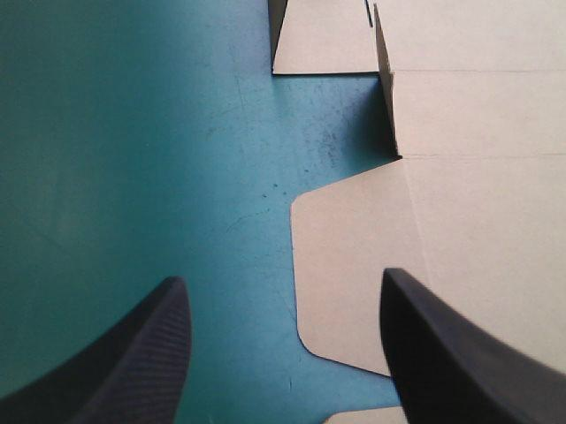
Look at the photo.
depth check: the spot at (x=402, y=109) vs the spot at (x=557, y=308), which is farther Answer: the spot at (x=402, y=109)
Estimate depth: the spot at (x=488, y=198). Answer: 14.0 in
Tell me how much more distant the spot at (x=57, y=75) is than the spot at (x=124, y=215). Answer: 2.5 in
How far apart, point to point, are the spot at (x=57, y=75) and the spot at (x=304, y=117)? Answer: 9.1 in
distance camera the spot at (x=368, y=113) Answer: 15.6 in
I want to know how far the spot at (x=304, y=117) is from the camera. Answer: 15.4 in
